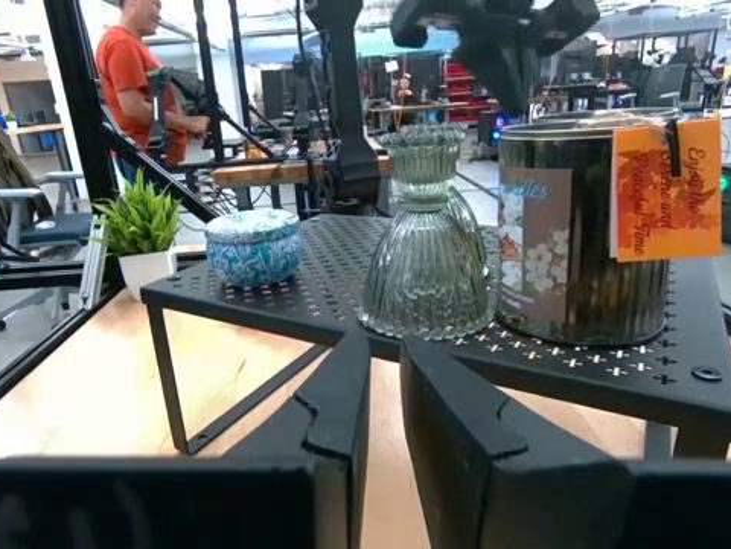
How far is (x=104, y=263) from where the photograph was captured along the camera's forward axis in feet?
2.256

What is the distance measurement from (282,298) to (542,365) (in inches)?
5.79

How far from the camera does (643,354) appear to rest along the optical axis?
0.212 metres

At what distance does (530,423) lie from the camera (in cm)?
6.8

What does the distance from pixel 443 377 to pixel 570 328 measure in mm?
155

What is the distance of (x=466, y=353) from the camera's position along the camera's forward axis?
0.717ft

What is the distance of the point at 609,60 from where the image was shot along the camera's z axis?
3431 mm

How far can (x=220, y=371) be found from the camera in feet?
1.579

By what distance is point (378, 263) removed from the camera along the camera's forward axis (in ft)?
0.837

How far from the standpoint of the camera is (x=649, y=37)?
343.3cm

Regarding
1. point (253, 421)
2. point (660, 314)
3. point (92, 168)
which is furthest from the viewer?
point (92, 168)

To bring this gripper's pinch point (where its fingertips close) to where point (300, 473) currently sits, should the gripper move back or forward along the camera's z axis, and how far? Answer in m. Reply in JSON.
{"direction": "back", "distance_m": 0.075}

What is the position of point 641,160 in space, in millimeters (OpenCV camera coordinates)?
(101, -42, 185)

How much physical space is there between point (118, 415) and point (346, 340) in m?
0.395

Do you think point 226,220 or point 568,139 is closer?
point 568,139

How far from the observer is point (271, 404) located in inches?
16.76

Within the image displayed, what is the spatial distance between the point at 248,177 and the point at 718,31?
3.412m

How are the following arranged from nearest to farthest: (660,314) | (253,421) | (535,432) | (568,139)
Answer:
(535,432)
(568,139)
(660,314)
(253,421)

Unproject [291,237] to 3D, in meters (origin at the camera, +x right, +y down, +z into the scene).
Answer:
(-0.047, -0.023, 0.308)

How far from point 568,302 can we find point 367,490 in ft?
0.674

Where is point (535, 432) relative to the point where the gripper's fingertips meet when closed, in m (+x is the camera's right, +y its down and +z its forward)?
(0.017, 0.002, -0.044)

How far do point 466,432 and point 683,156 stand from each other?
16.7cm

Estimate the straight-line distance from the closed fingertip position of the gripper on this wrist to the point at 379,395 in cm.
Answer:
34.8

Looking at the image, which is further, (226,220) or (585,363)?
(226,220)

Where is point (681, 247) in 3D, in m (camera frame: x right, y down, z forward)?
(0.118, -0.010, 0.188)

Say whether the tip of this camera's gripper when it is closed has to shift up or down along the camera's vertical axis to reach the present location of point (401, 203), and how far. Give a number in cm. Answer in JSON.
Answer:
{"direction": "up", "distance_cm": 5.5}
